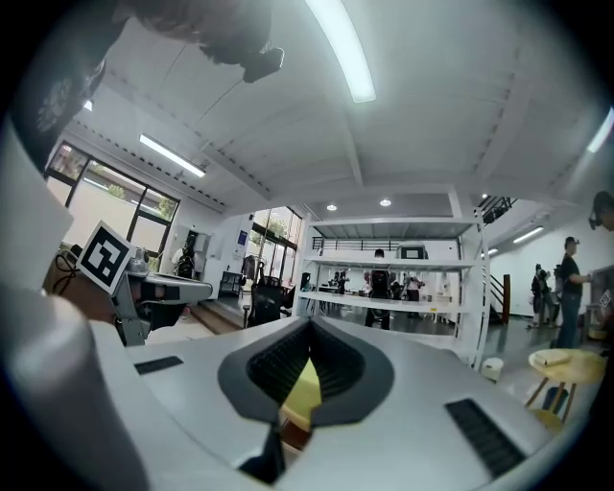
Prompt: How far is point x=215, y=225 from where the picture was taken? Round it.
Response: 3.8 metres

Prompt: distance point x=212, y=319 and point x=298, y=141
Round it.
Response: 3.4 metres

Prompt: Depth of point x=212, y=319 from the viewer? Round it.
Response: 2.3 metres

Prompt: Check if point x=309, y=138 is closer to camera than point x=209, y=315.
Response: yes

Prompt: What depth would a depth sensor at the camera report for point x=298, y=141? Round it.
Response: 1.7 metres

Prompt: How much distance separates the camera from point x=232, y=192? Round it.
Response: 3.1 metres

Prompt: Tell me the distance between the camera and point x=360, y=126. Round it.
Response: 1.3 metres

